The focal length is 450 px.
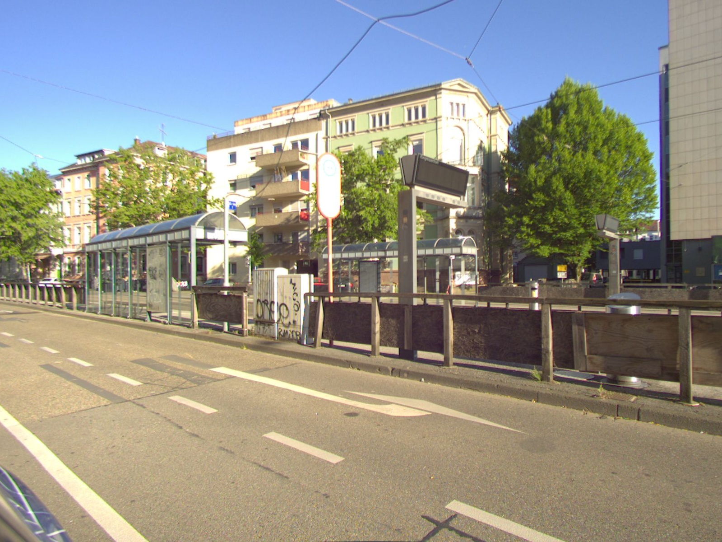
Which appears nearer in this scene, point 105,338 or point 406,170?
point 406,170

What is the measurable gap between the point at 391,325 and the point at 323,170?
10.2 feet

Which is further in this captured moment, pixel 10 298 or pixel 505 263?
pixel 505 263

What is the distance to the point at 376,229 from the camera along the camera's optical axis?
116 feet

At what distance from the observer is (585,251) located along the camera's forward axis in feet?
99.9

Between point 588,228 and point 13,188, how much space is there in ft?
204

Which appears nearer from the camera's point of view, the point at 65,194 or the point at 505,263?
the point at 505,263

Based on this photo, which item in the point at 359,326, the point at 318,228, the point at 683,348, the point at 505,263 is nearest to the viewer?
the point at 683,348

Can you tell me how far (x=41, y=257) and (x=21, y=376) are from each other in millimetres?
70099

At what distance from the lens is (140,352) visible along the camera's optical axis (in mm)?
9006

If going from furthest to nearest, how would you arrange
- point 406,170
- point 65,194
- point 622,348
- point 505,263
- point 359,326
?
point 65,194 → point 505,263 → point 359,326 → point 406,170 → point 622,348

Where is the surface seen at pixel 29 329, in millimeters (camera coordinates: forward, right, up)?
(13439, -9631, -1662)

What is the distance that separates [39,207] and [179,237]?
54.6 meters

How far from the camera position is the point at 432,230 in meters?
35.7

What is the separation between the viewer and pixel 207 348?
9.35 meters

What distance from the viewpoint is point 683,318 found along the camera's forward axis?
4.52 m

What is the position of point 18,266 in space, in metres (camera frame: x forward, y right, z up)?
(57.87, -42.72, 0.61)

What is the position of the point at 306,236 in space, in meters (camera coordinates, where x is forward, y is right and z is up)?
(41.94, -5.04, 3.12)

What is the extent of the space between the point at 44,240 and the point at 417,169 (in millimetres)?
61555

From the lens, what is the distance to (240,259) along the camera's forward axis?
45841 millimetres

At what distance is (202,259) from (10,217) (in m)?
22.9

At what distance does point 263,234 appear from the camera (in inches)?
1746

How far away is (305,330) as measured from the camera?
8794 millimetres
